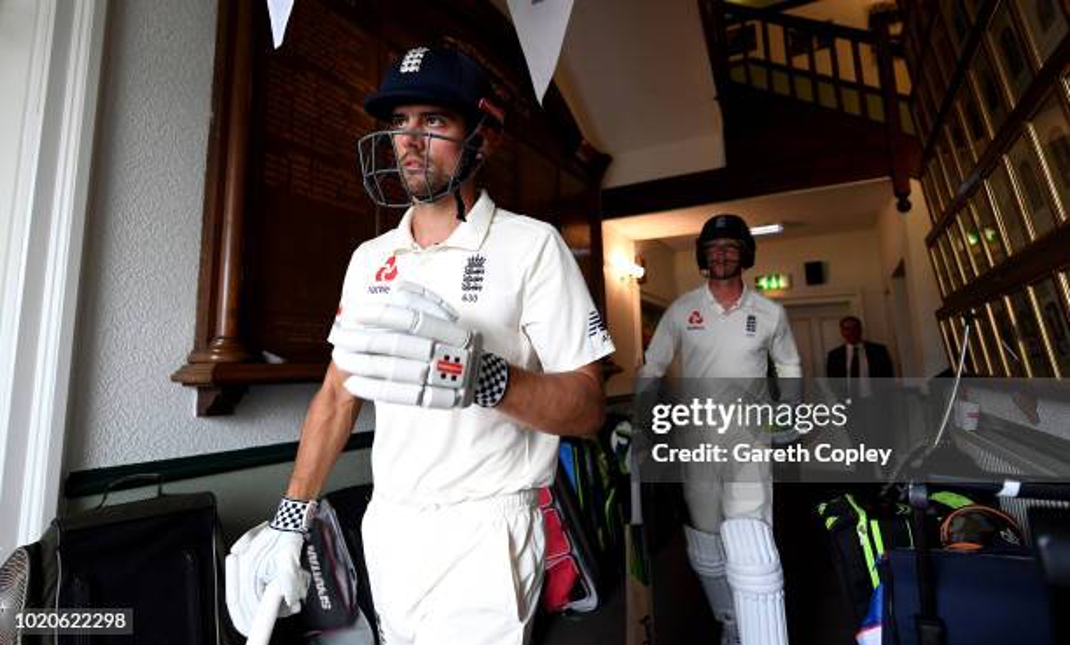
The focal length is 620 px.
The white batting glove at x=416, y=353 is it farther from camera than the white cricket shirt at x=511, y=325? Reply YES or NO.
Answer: NO
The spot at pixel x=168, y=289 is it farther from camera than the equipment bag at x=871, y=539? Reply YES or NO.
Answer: YES
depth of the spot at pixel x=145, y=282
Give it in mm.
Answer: The depth is 1753 millimeters.
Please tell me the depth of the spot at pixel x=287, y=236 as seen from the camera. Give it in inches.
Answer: Looks like 80.3 inches.
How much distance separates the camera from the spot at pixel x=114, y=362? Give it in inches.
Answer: Looks like 66.0 inches.
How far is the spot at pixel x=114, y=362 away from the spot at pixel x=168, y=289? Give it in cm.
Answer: That's roughly 25.3 centimeters.
